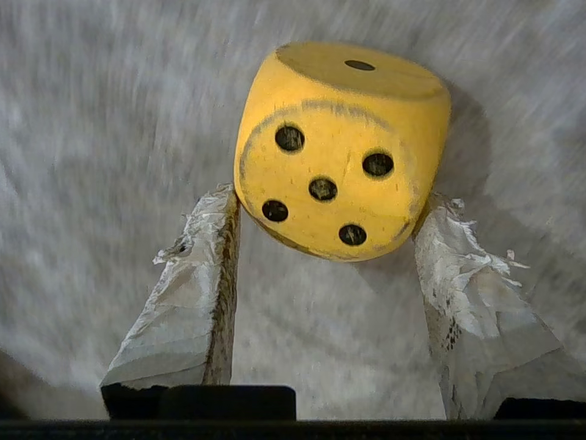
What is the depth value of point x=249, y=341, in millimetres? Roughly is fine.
212

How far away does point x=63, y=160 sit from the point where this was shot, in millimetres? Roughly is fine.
197

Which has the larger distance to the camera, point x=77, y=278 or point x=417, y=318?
point x=77, y=278

